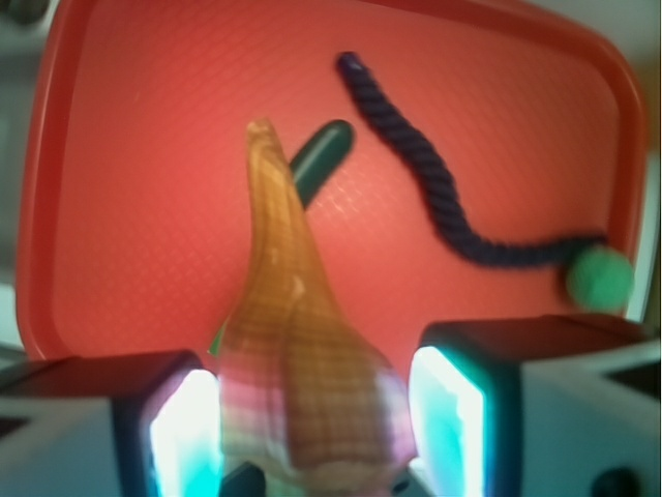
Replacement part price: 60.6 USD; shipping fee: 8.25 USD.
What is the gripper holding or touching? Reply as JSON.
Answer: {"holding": "orange-brown spiral seashell-like object"}
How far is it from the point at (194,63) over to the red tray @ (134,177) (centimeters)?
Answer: From the point at (194,63) to the red tray @ (134,177) it is 7.9 cm.
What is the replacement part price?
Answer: 60.6 USD
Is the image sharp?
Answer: No, the picture looks soft and somewhat blurry, especially near the edges.
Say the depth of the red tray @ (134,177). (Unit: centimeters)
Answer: The z-distance from the camera to the red tray @ (134,177) is 20.8 cm.
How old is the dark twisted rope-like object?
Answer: Can't tell from the photo.
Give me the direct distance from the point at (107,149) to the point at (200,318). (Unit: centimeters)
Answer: From the point at (107,149) to the point at (200,318) it is 12.1 cm.
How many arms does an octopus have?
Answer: An octopus has eight arms.
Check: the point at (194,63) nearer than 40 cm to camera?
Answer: yes
